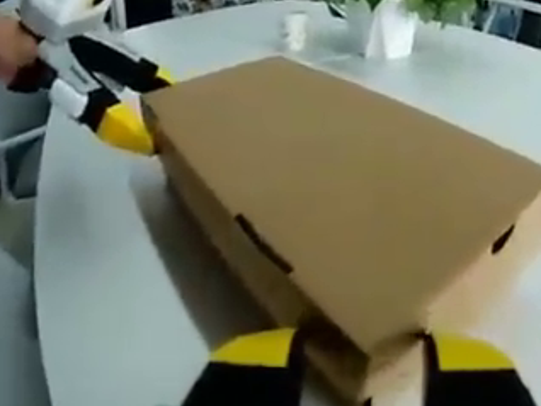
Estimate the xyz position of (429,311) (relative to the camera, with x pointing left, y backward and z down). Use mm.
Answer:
(-48, -100, 35)

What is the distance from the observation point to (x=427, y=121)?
0.604 feet

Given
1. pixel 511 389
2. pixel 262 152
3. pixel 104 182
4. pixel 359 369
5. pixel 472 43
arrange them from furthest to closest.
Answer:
pixel 472 43
pixel 104 182
pixel 262 152
pixel 359 369
pixel 511 389

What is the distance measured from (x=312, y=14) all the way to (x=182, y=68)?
73.0 centimetres

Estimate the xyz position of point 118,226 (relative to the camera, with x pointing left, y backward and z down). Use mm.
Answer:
(138, -303, 24)

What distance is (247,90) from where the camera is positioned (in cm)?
25.2

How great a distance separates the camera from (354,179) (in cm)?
15.3

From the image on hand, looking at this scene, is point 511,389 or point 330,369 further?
point 330,369

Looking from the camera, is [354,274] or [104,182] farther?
[104,182]

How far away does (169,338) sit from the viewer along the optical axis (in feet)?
0.69

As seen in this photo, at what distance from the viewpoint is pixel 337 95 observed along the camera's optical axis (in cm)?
22.6

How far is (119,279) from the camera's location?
0.829 feet

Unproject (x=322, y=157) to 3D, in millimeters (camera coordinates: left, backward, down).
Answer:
(-25, -171, -22)

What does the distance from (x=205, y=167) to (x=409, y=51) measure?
64.4 centimetres

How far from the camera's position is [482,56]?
0.66m

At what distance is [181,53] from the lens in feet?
2.61

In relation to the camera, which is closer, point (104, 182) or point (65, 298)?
point (65, 298)

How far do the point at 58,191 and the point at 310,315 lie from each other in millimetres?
362

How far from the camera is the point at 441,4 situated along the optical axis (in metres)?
0.53

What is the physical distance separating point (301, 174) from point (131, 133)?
5.61 inches

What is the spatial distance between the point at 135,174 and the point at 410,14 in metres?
0.57

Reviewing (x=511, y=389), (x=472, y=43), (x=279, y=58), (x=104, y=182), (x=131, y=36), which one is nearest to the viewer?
(x=511, y=389)

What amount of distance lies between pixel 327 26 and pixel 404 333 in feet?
3.37
